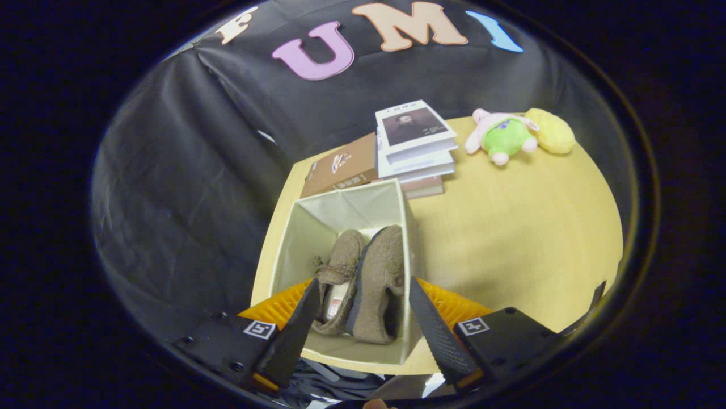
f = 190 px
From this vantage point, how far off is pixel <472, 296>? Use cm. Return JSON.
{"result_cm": 25.4}

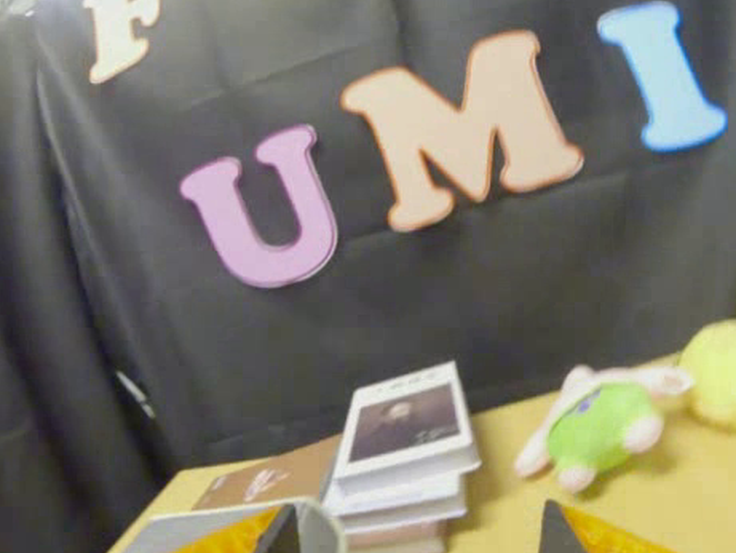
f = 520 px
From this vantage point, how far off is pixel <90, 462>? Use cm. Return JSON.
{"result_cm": 90.3}

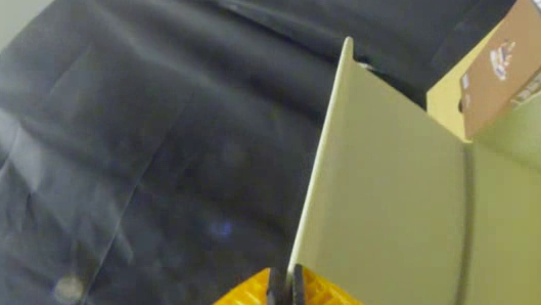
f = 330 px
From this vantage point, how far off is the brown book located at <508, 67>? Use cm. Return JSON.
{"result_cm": 43.7}

